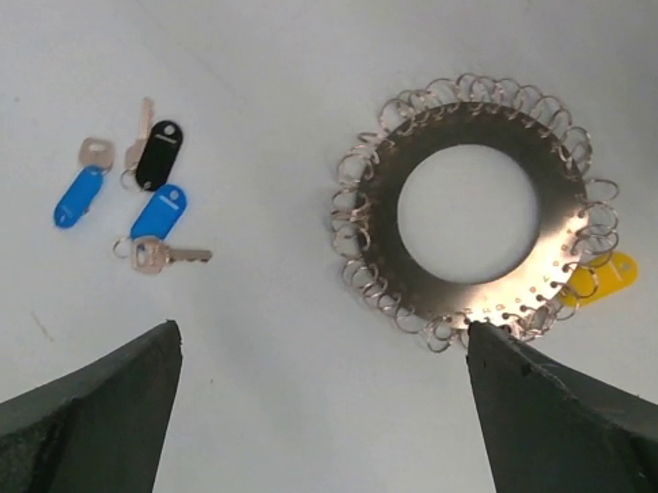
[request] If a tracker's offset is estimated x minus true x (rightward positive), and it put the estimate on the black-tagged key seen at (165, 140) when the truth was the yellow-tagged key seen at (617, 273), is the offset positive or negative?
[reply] negative
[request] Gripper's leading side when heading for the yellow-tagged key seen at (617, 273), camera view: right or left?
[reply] right
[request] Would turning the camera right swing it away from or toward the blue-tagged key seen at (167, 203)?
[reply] away from
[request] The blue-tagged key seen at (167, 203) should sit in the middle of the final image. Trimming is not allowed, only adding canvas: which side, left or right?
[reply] left
